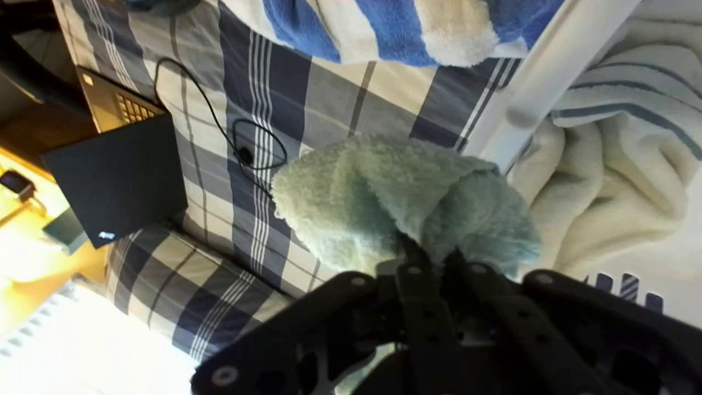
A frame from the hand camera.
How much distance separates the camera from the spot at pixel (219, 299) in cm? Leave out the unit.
109.7

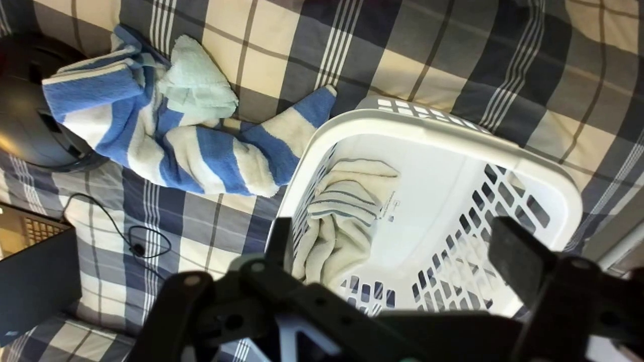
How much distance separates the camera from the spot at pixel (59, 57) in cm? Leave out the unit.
68.2

